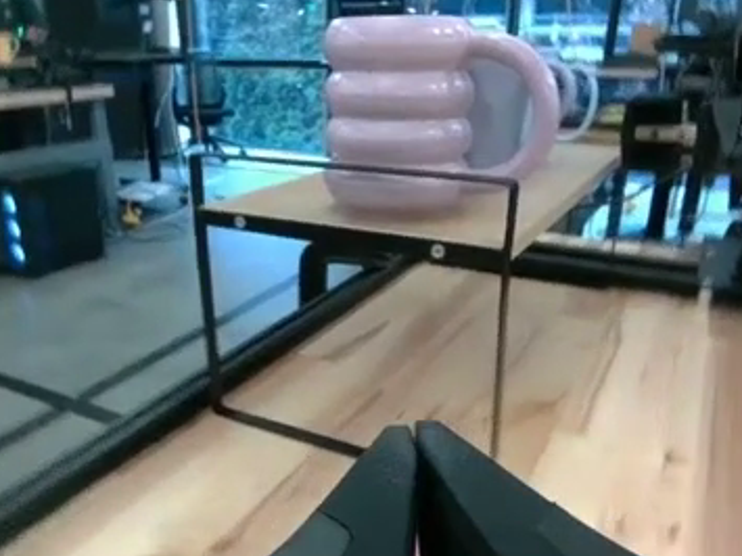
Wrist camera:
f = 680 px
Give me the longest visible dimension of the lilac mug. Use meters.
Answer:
0.129 m end to end.
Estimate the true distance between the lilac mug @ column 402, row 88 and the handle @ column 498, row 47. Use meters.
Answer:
My estimate is 0.055 m.
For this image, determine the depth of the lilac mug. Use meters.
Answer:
Approximately 0.371 m.
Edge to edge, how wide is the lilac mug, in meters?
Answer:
Just about 0.081 m.
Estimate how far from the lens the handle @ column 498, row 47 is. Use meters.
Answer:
That's 0.361 m.
